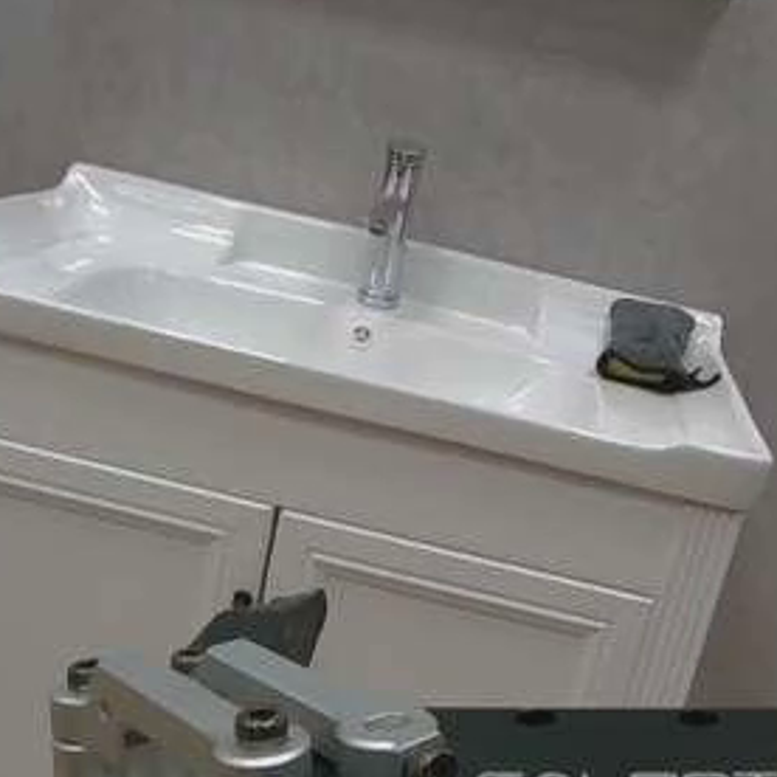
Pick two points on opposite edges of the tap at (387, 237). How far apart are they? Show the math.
Real size: about 19.0 cm
Endpoints: (375, 308), (404, 142)
Size in the image = sqrt((404 - 375)^2 + (308 - 142)^2) = 169 px
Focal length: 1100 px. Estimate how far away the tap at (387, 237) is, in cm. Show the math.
Distance from the camera = focal length * real size / size in the image = 1100 * 19.0 / 169 = 123.7 cm
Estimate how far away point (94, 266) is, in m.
1.164
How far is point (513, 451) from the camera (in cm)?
87.0
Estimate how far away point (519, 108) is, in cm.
125.3
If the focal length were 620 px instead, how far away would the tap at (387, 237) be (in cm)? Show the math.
Distance from the camera = focal length * real size / size in the image = 620 * 19.0 / 169 = 69.7 cm
